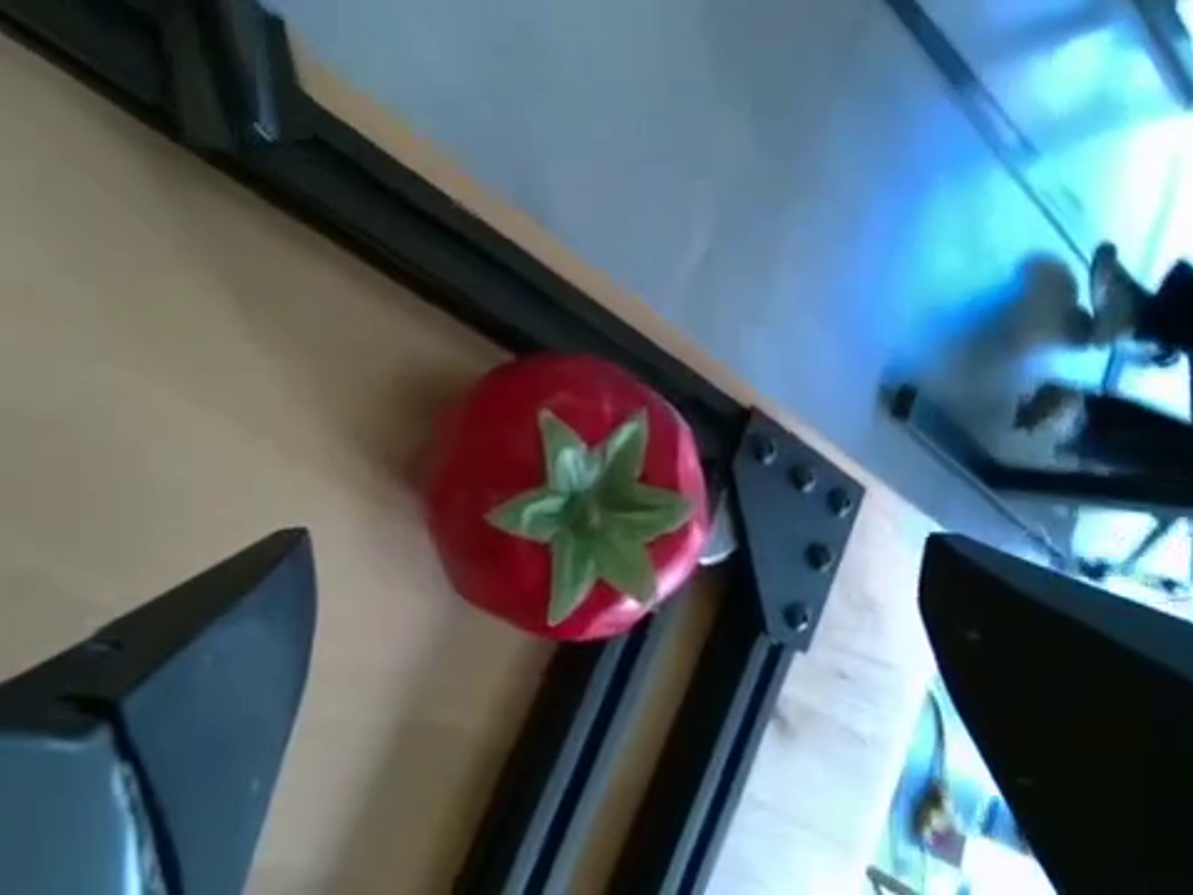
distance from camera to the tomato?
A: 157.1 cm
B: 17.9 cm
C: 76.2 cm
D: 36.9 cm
B

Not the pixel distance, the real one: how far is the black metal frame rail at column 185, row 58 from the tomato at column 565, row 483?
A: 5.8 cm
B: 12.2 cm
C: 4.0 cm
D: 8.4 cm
B

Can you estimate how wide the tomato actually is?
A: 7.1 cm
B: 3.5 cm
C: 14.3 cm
A

